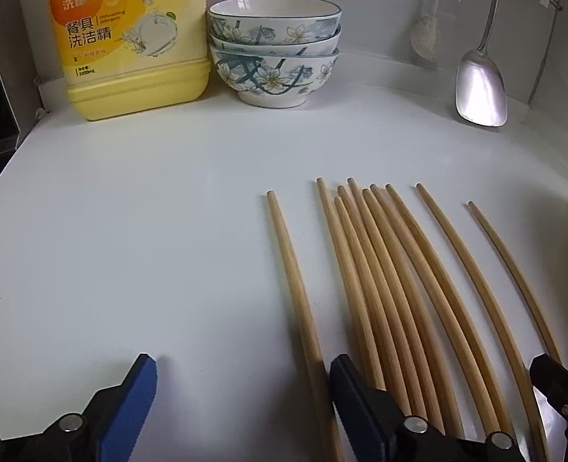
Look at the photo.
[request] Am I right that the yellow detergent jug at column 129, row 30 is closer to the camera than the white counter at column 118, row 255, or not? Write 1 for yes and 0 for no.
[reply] 0
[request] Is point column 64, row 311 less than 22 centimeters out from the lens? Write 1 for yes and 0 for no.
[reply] 1
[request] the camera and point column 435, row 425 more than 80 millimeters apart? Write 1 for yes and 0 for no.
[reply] 1
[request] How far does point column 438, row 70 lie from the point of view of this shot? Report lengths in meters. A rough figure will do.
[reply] 0.37 meters
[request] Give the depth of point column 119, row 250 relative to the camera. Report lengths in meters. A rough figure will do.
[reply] 0.15 meters
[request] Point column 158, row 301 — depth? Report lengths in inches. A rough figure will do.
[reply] 5 inches
